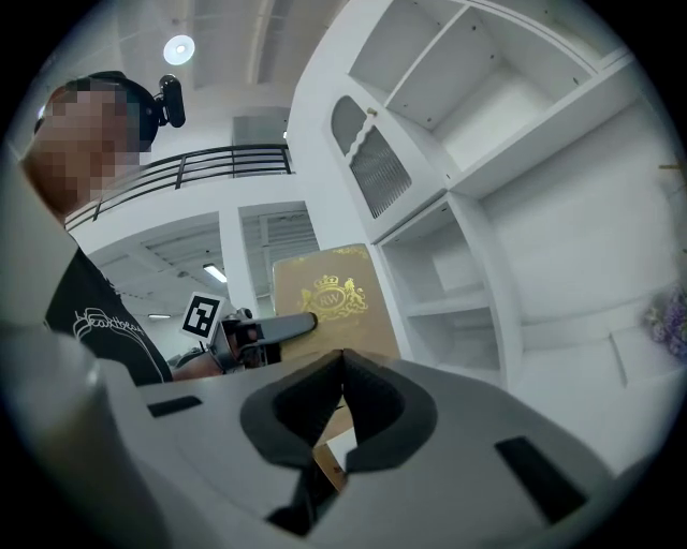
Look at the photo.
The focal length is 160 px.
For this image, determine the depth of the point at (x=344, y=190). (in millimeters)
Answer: Approx. 1108 mm
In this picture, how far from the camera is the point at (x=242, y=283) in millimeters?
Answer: Approx. 1313 mm
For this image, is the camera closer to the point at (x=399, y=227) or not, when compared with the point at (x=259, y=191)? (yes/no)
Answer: Yes
